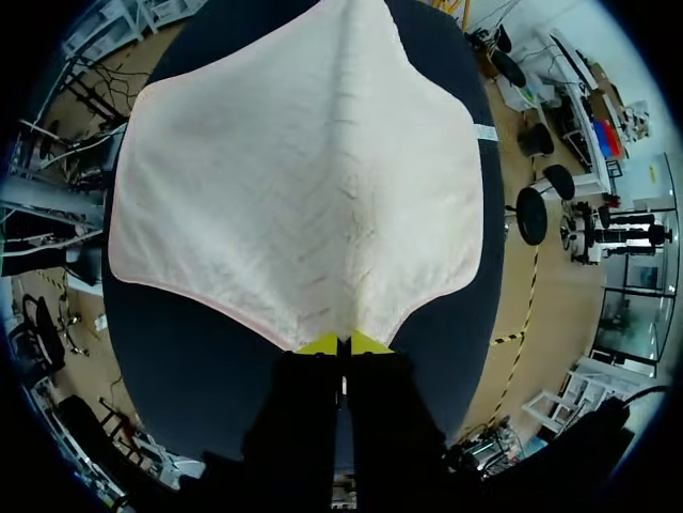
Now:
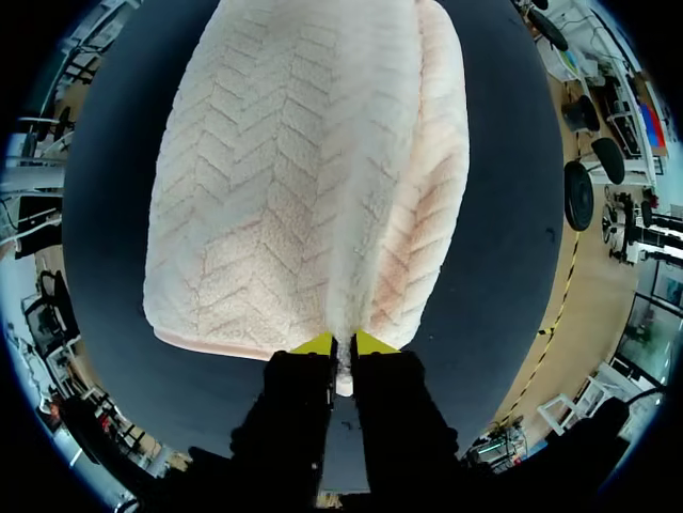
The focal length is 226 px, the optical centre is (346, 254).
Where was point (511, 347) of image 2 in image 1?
[481, 326]
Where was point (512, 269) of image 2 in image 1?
[475, 281]
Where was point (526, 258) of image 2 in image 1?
[482, 273]
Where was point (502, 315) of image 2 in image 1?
[472, 306]
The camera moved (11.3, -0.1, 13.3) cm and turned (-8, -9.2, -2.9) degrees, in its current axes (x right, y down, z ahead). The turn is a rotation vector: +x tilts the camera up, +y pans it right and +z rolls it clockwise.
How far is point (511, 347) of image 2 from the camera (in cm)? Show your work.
Same point in image 1: (481, 326)
Lens distortion: too large to triangulate
Estimated depth ≈ 16.8 cm
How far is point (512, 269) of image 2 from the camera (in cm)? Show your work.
Same point in image 1: (475, 281)
Lens distortion: too large to triangulate
Estimated depth ≈ 15.4 cm
